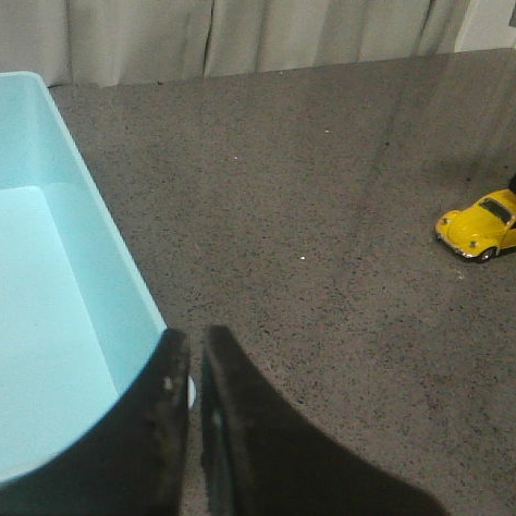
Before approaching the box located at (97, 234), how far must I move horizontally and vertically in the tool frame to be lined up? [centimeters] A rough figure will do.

5 cm left; 3 cm down

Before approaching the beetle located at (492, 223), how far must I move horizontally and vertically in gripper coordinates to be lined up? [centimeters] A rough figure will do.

25 cm right; 7 cm down

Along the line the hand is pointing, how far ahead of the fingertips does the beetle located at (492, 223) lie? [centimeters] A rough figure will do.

32 cm

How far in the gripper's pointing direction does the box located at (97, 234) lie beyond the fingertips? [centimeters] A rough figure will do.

19 cm

